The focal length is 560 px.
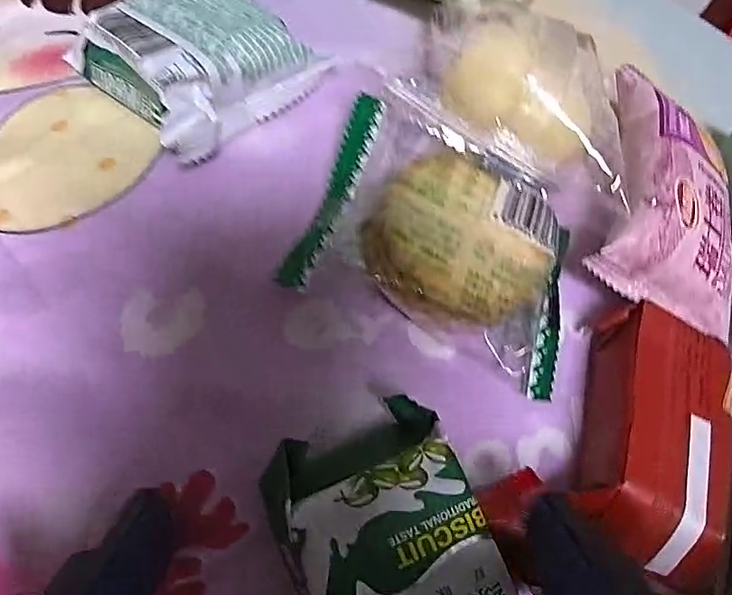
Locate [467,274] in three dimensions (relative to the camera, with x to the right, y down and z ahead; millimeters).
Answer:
(26, -6, 143)

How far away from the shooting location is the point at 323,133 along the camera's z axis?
0.579 ft

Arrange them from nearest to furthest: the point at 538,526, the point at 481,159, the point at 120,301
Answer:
the point at 538,526 → the point at 120,301 → the point at 481,159

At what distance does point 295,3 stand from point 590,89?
123 mm

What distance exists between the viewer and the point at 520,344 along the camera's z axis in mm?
155

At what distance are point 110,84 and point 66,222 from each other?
51mm

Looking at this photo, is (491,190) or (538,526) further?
(491,190)

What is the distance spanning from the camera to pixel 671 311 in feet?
0.483

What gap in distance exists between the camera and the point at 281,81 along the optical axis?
0.166 metres

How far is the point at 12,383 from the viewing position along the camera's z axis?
0.121m

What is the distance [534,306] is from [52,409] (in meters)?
0.130

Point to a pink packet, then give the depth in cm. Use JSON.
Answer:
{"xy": [682, 209], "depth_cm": 15.2}

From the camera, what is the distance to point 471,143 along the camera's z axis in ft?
0.522

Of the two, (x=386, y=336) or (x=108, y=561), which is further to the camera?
(x=386, y=336)

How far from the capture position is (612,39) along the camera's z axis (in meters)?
0.253

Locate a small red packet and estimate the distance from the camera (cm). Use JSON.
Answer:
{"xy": [506, 498], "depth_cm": 13.0}

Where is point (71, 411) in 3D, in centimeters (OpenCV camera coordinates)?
(-7.3, 2.7, 12.2)

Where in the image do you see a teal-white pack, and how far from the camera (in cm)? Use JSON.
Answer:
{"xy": [185, 55], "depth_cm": 14.5}

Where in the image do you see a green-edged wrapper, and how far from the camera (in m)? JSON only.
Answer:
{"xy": [456, 245], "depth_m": 0.145}

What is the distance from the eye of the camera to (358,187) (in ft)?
0.501

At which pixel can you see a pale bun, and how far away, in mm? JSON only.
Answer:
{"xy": [511, 91], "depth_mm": 157}

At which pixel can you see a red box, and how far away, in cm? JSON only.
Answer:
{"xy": [655, 435], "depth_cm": 12.6}

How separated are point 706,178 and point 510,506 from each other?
5.05 inches
